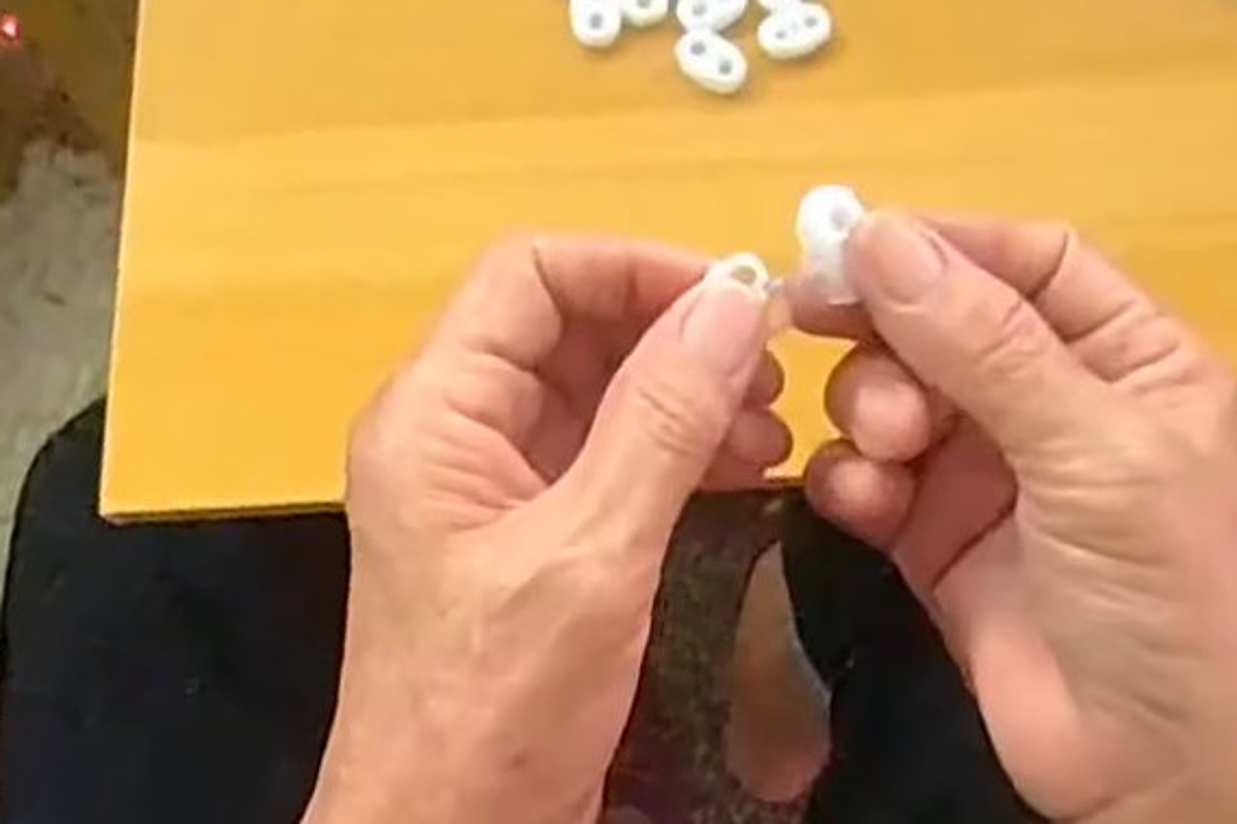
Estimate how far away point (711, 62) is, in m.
0.404
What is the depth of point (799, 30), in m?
0.409
